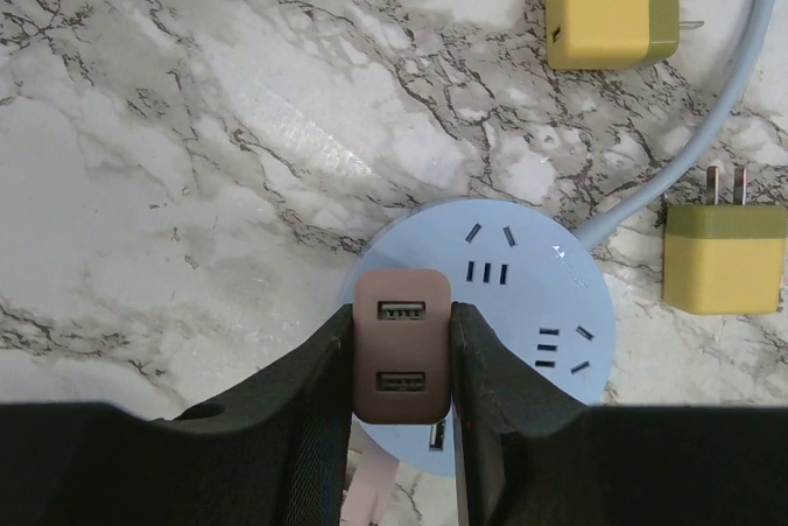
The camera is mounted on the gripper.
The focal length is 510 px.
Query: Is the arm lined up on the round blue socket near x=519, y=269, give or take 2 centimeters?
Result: Nope.
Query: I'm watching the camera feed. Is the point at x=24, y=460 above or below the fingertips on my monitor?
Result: In the photo, the point at x=24, y=460 is below the fingertips.
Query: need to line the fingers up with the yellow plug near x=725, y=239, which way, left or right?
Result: It's right for the yellow plug near x=725, y=239.
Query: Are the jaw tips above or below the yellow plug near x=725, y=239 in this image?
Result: In the image, the jaw tips are below the yellow plug near x=725, y=239.
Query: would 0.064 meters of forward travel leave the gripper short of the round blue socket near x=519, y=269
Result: Nope.
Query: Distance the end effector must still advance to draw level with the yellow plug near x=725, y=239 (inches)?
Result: 1.9 inches or so.
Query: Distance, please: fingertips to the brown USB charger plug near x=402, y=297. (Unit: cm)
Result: 2.1 centimeters.
